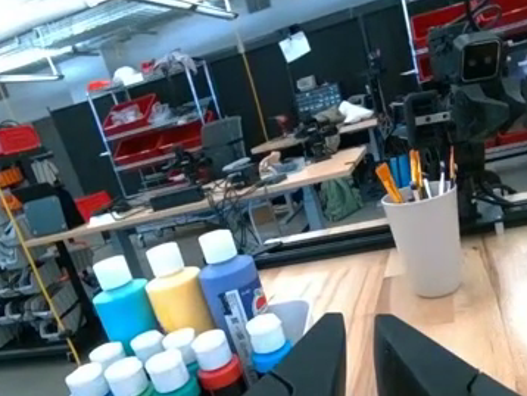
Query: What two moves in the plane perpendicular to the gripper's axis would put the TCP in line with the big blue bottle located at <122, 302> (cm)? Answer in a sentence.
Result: The in-plane displacement from the gripper axis to the big blue bottle located at <122, 302> amounts to 18 centimeters left and 12 centimeters down.
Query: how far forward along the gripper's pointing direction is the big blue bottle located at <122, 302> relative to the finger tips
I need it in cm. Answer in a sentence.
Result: Along where the gripper points, the separation between its tips and the big blue bottle located at <122, 302> is 27 centimeters.
